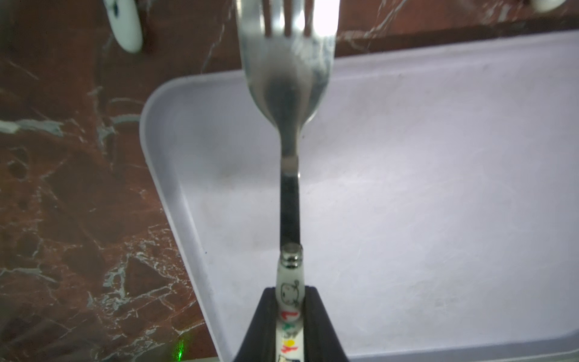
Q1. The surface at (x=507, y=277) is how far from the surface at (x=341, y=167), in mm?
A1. ~186mm

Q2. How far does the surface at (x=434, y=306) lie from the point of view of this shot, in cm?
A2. ~19.1cm

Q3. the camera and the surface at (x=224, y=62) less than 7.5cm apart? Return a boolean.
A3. false

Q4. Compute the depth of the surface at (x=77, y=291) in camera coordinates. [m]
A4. ~0.179m

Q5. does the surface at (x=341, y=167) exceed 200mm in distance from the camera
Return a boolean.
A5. false

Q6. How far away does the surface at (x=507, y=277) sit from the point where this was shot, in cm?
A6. ~17.9cm

